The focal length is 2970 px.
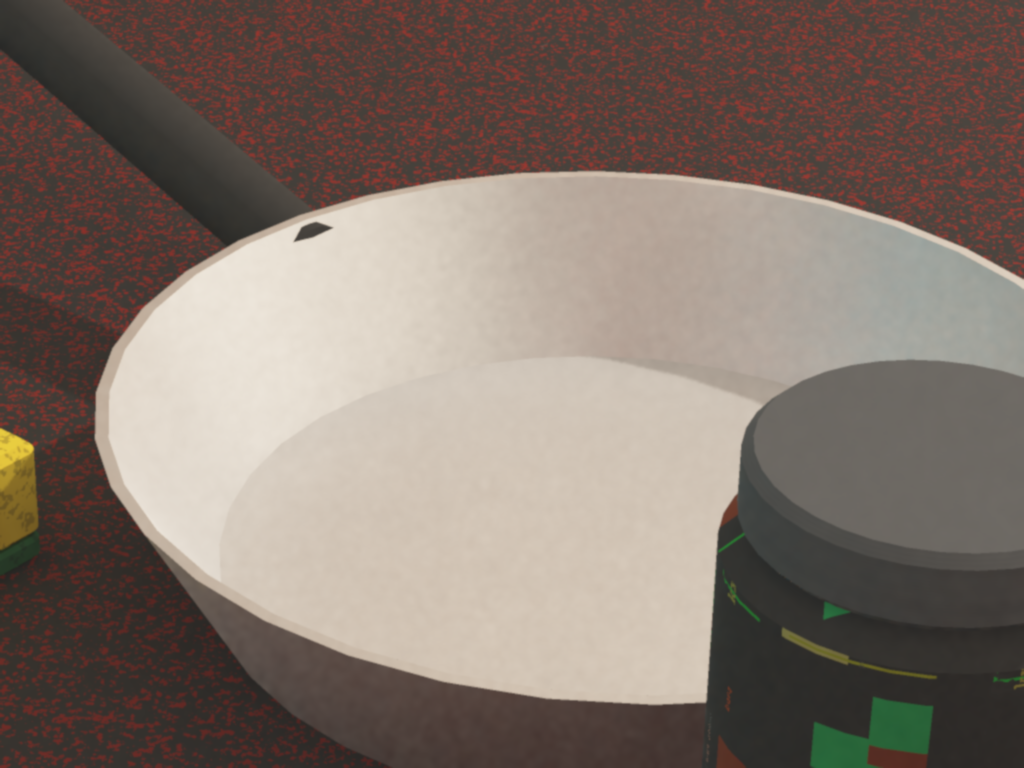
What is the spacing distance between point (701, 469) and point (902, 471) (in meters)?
0.239

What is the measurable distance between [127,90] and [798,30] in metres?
0.280

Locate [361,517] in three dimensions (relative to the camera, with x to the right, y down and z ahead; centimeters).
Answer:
(-3.6, 3.2, 71.0)

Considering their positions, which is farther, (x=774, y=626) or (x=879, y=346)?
(x=879, y=346)

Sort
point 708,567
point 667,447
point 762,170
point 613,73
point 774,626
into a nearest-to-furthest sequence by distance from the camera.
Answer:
point 774,626, point 708,567, point 667,447, point 762,170, point 613,73

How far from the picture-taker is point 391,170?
88.7cm

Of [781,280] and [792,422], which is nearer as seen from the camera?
[792,422]

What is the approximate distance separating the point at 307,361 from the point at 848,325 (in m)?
0.140

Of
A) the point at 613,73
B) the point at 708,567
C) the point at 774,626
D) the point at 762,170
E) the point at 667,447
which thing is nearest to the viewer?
the point at 774,626

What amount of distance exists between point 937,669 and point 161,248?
1.331 feet

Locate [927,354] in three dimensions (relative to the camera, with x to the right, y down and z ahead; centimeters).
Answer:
(10.5, -0.7, 74.9)

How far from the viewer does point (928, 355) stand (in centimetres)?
74.9

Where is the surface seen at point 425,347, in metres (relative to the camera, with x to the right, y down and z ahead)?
(-0.022, -0.009, 0.771)

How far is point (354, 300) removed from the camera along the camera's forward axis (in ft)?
2.499

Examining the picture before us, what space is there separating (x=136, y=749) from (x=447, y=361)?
0.174 meters

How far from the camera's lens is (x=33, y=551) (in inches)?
27.42

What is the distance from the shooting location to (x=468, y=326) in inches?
30.55

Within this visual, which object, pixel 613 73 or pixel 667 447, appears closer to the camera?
pixel 667 447

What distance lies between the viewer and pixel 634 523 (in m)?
0.711

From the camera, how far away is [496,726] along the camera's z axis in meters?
0.594

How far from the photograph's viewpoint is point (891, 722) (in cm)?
48.6

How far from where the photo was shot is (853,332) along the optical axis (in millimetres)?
764

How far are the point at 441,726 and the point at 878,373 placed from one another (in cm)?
13.1
